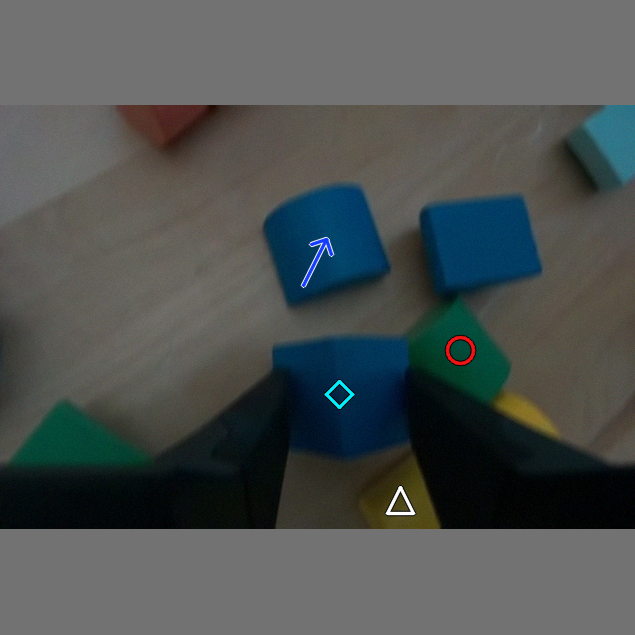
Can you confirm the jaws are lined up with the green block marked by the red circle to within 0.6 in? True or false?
false
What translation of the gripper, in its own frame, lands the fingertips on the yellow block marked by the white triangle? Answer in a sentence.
You'd move 0.7 in right, 1.2 in down and 0.4 in back.
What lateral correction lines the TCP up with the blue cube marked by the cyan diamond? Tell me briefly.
Maybe 0.1 in left.
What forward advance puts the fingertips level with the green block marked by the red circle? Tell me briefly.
0.4 in forward.
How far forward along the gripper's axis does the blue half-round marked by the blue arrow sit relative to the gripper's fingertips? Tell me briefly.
Still 0.6 in.
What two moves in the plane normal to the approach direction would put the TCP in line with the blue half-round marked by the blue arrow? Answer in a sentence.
Move 0.2 in left and 1.6 in up.
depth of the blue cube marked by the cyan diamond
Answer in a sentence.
Its depth is about 3.6 in.
